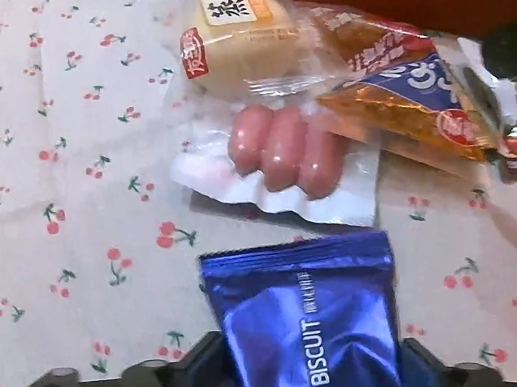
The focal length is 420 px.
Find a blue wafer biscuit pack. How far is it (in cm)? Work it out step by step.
Pixel: (309, 353)
Endpoints: (233, 368), (399, 343)
Span in pixels = sqrt((399 - 233)^2 + (368 - 343)^2) = 168 px
Physical span ≈ 5.8 cm
Depth = focal length * physical span / span in pixels = 420 * 5.8 / 168 = 14.5 cm
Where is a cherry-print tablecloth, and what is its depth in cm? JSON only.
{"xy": [51, 140], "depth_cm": 19.1}
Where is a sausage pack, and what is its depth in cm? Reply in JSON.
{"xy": [282, 150], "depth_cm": 18.1}
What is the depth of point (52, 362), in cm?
14.8
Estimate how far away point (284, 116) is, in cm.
19.1
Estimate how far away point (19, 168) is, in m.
0.180
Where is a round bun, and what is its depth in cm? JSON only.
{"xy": [231, 38], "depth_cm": 16.8}
